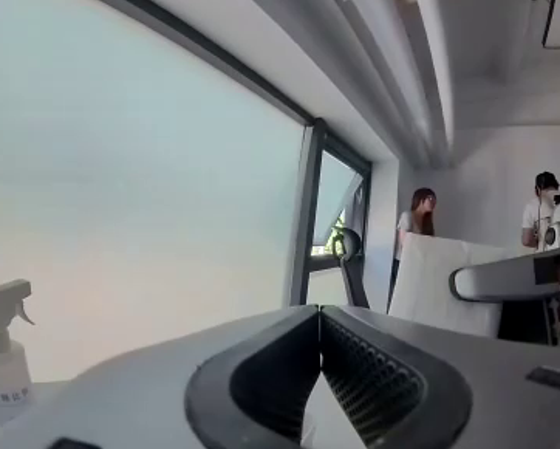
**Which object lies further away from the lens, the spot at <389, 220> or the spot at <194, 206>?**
The spot at <389, 220>

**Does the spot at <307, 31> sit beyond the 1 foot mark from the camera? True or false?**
True

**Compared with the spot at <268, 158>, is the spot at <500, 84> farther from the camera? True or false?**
True

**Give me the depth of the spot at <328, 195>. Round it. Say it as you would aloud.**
Six feet

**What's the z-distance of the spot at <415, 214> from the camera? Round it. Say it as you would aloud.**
Six feet

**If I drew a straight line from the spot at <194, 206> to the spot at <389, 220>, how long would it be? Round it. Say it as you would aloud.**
Five feet

